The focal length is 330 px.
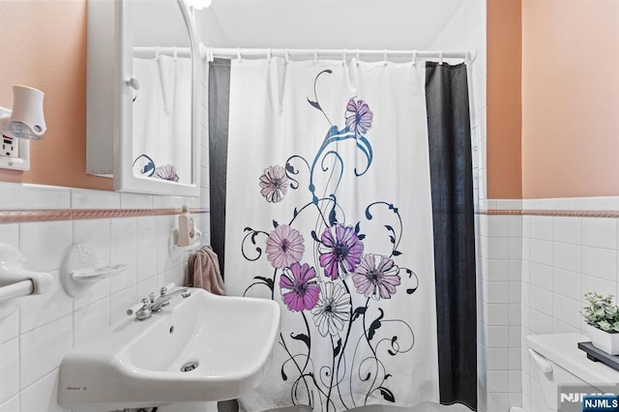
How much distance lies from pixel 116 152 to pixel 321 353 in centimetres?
131

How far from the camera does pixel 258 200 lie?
166cm

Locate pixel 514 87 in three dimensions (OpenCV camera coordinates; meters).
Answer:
(1.05, -0.61, 1.68)

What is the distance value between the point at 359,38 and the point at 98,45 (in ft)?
5.87

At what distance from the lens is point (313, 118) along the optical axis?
5.45 ft

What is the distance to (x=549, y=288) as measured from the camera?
1497 mm

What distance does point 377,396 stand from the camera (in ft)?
5.39

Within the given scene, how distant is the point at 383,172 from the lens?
1671 millimetres

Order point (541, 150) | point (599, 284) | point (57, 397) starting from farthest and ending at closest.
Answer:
point (541, 150) > point (599, 284) > point (57, 397)

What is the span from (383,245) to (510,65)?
1.13m

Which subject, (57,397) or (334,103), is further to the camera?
(334,103)

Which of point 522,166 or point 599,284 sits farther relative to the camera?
point 522,166

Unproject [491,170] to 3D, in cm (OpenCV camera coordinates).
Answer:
(94, -18, 168)

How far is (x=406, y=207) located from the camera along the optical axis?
1.67 m

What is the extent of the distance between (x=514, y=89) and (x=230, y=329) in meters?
1.79

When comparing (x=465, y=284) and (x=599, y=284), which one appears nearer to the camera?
(x=599, y=284)

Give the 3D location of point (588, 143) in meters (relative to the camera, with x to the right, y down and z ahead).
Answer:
(1.12, -0.25, 1.31)

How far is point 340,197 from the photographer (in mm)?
1655

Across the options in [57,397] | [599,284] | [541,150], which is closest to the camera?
[57,397]

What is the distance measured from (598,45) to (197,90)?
1.63m

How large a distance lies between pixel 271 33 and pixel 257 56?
0.63 metres

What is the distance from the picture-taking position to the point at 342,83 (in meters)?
1.67

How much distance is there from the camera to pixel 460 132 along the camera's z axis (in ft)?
5.54
